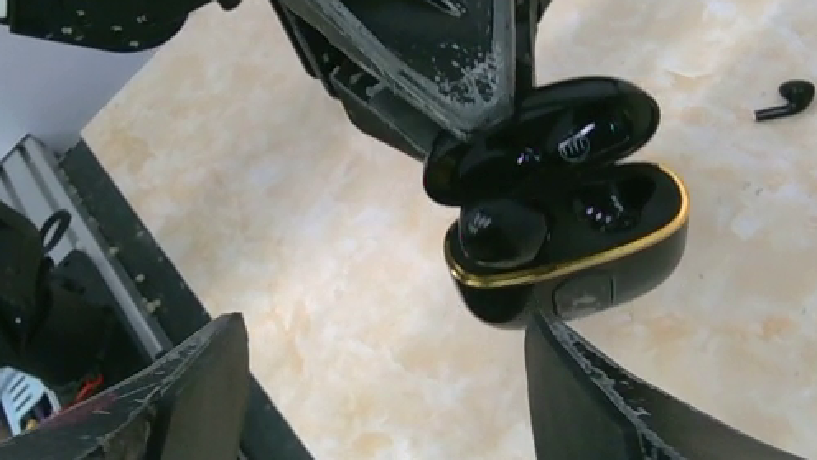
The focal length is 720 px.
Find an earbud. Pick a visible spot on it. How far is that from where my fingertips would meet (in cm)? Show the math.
Where the fingertips would meet: pixel (388, 329), depth ≈ 14.9 cm
Earbud: pixel (501, 226), depth ≈ 15.2 cm
Forward = object depth − fingertip depth = 15.2 − 14.9 = 0.3 cm
Right of the fingertips ≈ 2.4 cm
Down from the fingertips ≈ -2.1 cm
Straight-line distance = √(forward² + right² + down²) = √(0.3² + 2.4² + (-2.1)²) = 3.2 cm
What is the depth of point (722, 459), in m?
0.08
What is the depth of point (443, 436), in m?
0.37
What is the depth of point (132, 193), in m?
0.60
